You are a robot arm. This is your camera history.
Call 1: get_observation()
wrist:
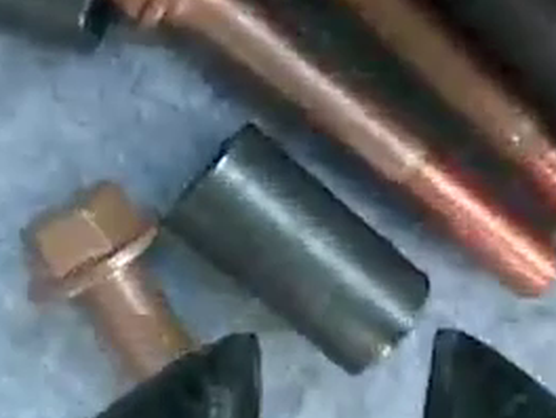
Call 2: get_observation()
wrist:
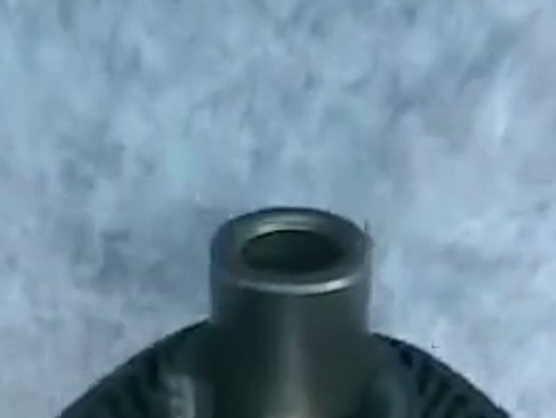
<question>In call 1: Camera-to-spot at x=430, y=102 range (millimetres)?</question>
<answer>137</answer>
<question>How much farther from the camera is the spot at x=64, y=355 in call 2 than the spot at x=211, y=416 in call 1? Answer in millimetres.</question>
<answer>31</answer>
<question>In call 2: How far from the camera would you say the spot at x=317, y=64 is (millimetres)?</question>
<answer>120</answer>
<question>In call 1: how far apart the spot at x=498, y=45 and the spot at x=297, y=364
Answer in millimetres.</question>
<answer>60</answer>
